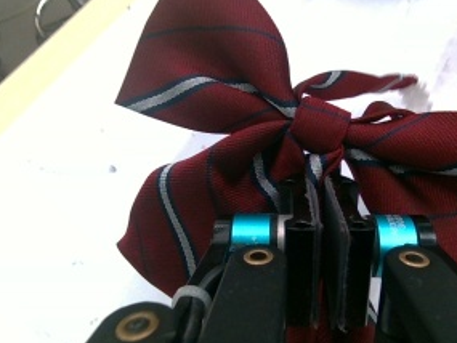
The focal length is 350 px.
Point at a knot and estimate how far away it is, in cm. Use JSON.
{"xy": [321, 124], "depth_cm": 8.5}
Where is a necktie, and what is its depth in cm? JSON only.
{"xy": [452, 167], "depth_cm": 8.2}
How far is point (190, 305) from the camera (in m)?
0.062
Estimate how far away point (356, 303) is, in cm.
8.1
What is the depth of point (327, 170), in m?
0.090
